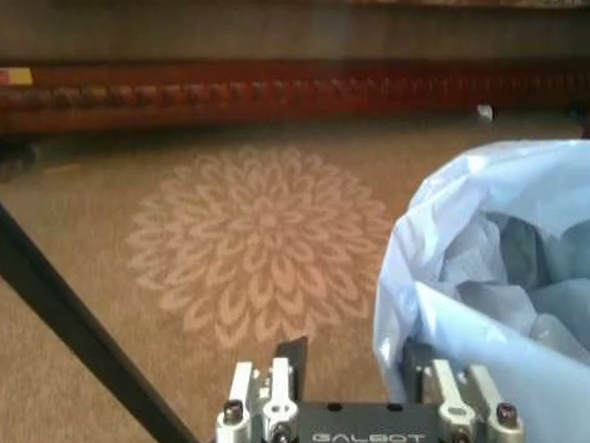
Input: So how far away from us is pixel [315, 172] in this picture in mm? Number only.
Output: 844
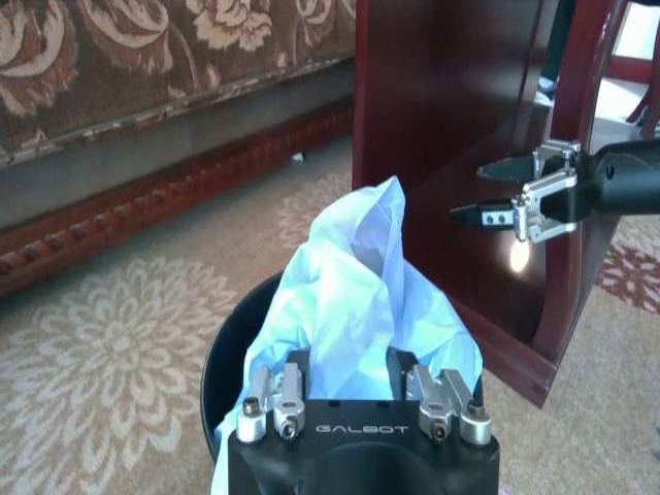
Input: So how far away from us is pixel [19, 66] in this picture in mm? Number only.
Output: 492
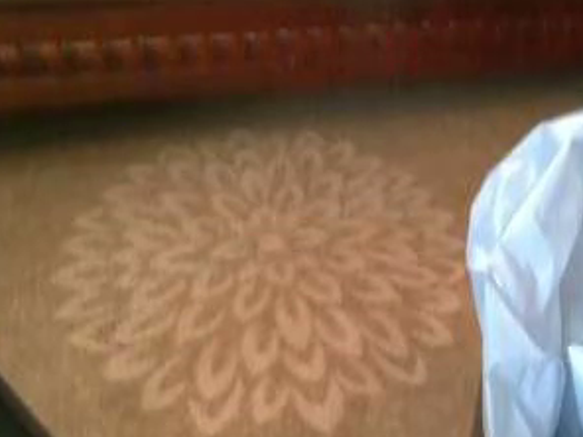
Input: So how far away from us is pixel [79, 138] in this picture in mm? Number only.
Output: 900
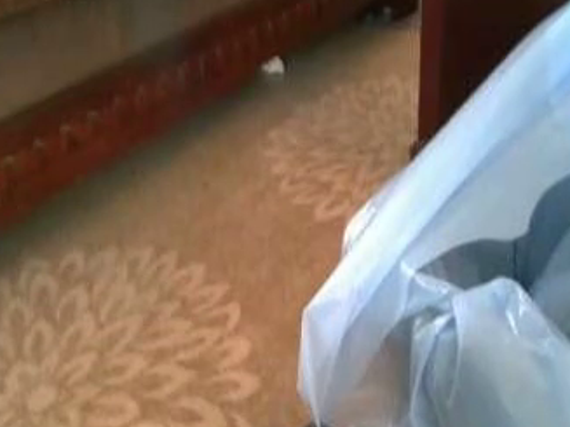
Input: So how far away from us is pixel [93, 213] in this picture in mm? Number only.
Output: 838
